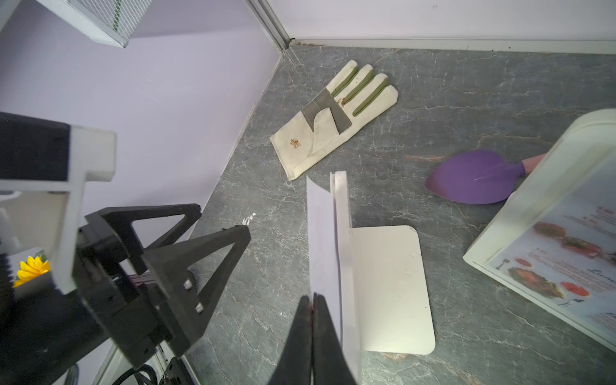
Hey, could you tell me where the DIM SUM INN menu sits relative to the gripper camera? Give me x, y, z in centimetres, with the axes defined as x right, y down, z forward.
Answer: [19.9, 5.4, 17.2]
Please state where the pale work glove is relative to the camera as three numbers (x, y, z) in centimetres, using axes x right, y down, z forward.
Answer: [9.3, -16.6, 41.3]
